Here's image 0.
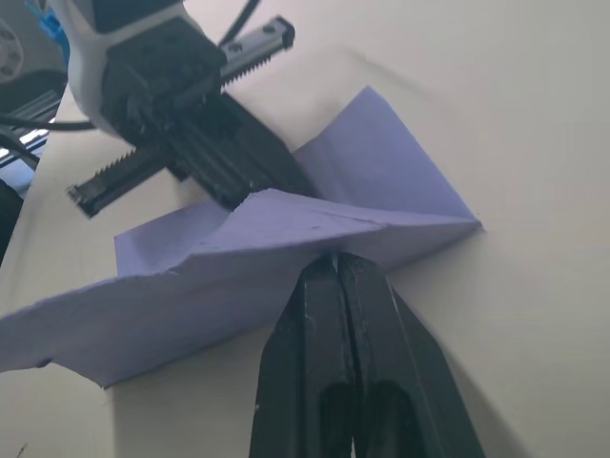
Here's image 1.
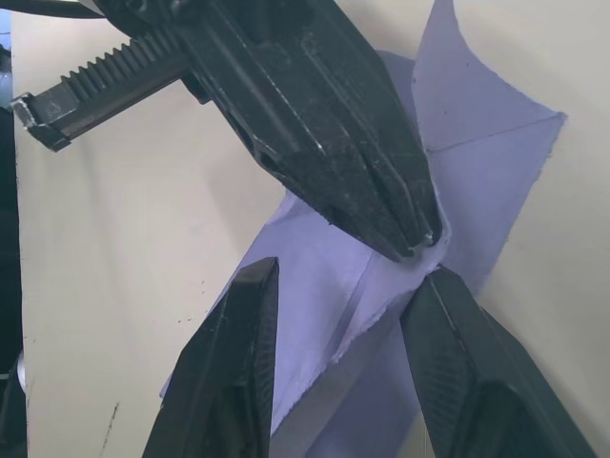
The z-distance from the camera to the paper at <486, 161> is 10.0 cm.
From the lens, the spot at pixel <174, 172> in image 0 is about 15.6 cm away.
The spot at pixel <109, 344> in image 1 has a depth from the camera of 14.5 cm.
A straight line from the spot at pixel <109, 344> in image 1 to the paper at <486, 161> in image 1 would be 14.8 cm long.
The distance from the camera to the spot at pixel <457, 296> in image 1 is 7.1 cm.
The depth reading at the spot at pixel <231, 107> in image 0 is 14.6 cm.
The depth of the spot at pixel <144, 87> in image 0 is 13.5 cm.
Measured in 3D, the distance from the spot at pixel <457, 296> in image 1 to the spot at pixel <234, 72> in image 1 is 6.3 cm.
